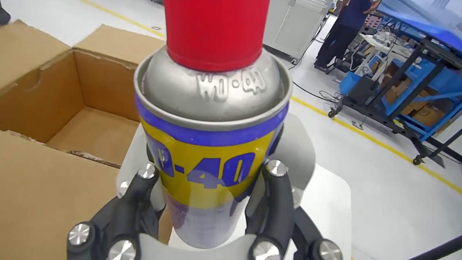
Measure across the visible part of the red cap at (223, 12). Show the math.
Physical size ≈ 3.2 cm
Edges: (165, 11), (267, 13)
Apparent size = √((267 - 165)² + (13 - 11)²) = 102 px
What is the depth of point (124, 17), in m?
2.864
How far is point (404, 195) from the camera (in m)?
1.451
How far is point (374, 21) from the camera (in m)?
2.575
